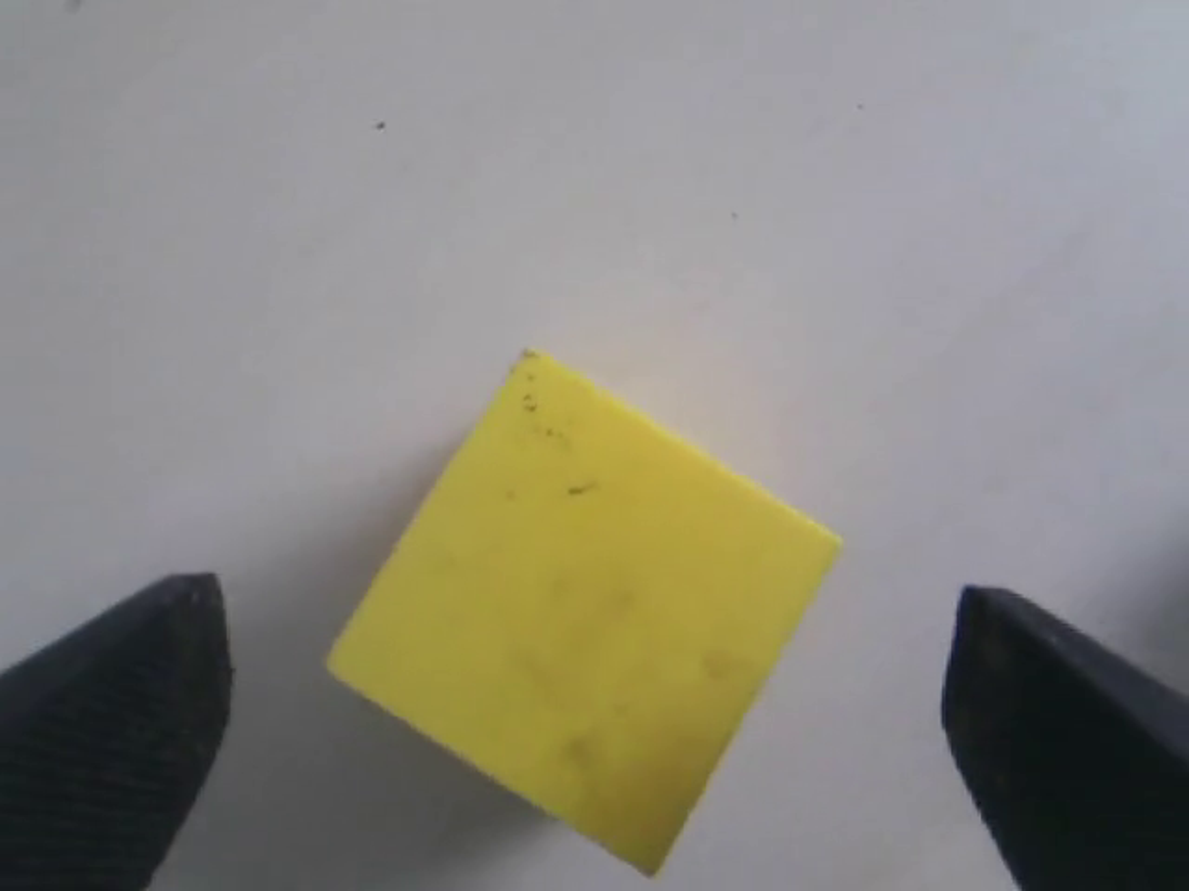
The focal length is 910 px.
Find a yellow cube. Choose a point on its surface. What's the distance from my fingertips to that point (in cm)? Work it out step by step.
Where the fingertips would meet: at (603, 648), depth ≈ 12.0 cm
Yellow cube: at (584, 607), depth ≈ 14.1 cm
Forward = object depth - fingertip depth = 14.1 - 12.0 = 2.1 cm
Right of the fingertips ≈ -0.3 cm
Down from the fingertips ≈ 0.0 cm
Distance = √(forward² + right² + down²) = √(2.1² + (-0.3)² + 0.0²) = 2.1 cm
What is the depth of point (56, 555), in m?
0.204
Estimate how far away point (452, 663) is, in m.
0.140
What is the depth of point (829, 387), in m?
0.208
